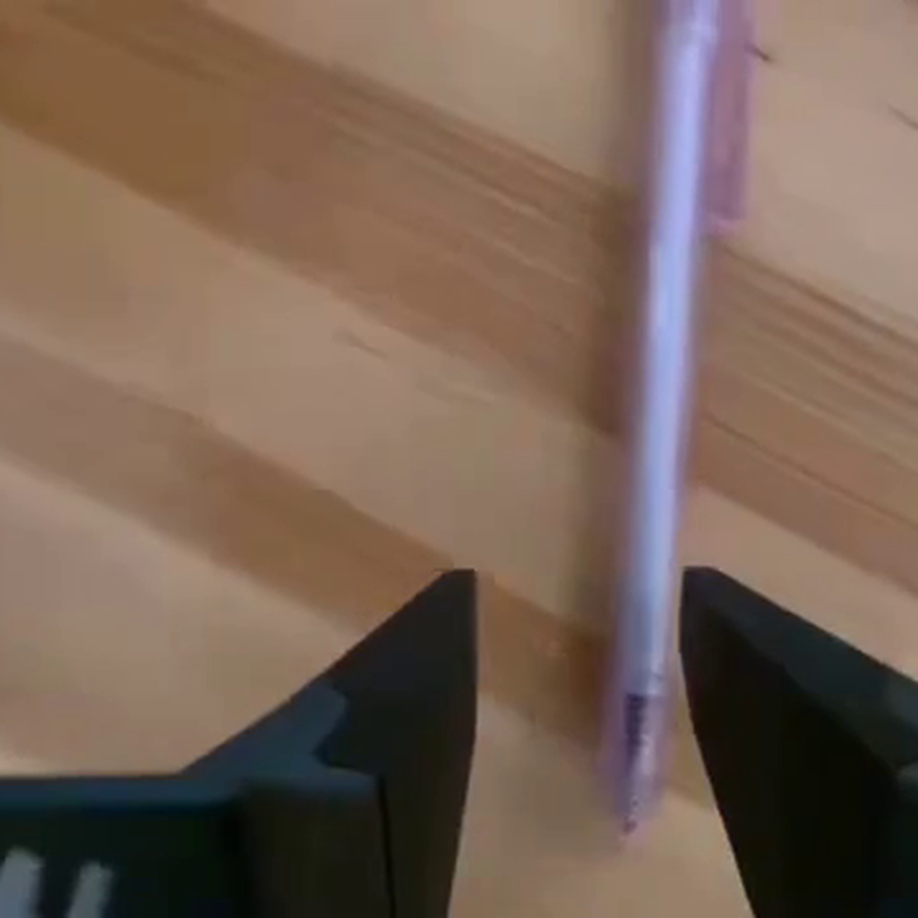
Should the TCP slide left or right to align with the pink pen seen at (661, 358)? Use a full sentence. Relative to the end effector, the pink pen seen at (661, 358) falls on the right.
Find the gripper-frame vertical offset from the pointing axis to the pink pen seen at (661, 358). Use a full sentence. The gripper's vertical error to the pink pen seen at (661, 358), expressed in its own frame, is 2.7 centimetres up.
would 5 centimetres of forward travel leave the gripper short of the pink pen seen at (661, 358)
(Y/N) N
